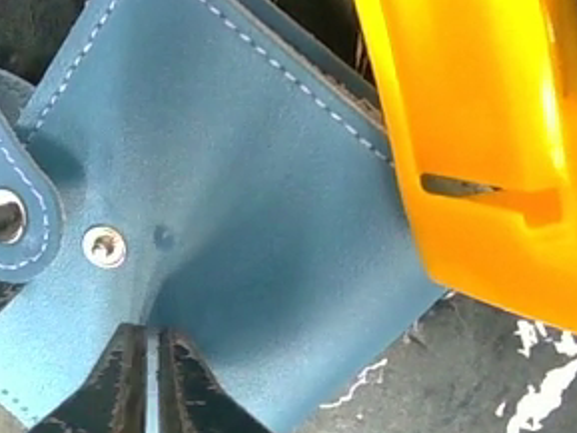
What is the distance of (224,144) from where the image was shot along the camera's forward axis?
12.7cm

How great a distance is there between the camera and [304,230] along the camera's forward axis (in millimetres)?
131

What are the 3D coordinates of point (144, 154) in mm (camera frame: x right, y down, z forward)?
(-24, -10, 131)

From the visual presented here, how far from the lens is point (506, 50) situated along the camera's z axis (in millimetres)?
93

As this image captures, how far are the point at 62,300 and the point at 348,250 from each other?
57 mm

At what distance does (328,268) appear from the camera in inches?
5.24

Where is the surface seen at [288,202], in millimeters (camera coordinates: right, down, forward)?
(0, -2, 129)

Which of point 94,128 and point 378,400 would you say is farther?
point 378,400

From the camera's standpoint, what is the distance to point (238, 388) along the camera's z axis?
146 millimetres

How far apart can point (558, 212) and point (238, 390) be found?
0.073 meters

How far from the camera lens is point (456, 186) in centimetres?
10.7

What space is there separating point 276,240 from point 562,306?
51 mm

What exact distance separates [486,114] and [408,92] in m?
0.012

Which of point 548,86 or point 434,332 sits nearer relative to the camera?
point 548,86

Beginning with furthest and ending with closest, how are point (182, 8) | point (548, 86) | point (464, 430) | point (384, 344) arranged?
point (464, 430) > point (384, 344) > point (182, 8) > point (548, 86)

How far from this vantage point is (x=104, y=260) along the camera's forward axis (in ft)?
0.466

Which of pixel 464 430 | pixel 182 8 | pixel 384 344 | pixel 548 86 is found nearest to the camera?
pixel 548 86

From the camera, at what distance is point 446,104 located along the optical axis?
0.102m

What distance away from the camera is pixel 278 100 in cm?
12.2

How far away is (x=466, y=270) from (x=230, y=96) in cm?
4.4

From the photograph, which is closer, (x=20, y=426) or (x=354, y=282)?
(x=354, y=282)

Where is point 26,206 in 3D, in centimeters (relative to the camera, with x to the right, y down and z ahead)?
(-4.5, -0.2, 13.0)

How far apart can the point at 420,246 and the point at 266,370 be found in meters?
0.044
